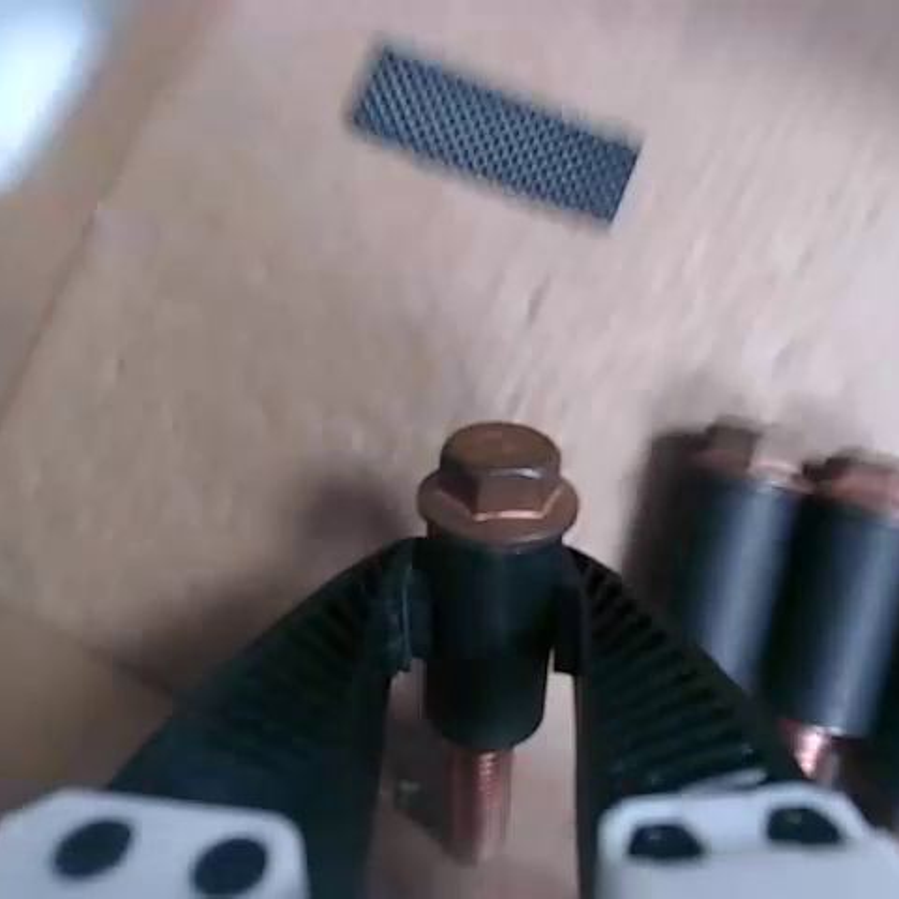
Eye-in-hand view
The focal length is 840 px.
Side to side, the width of the dark strip located at (491, 130) is about 1.7 cm.
The dark strip located at (491, 130) sits 14.6 cm from the camera.
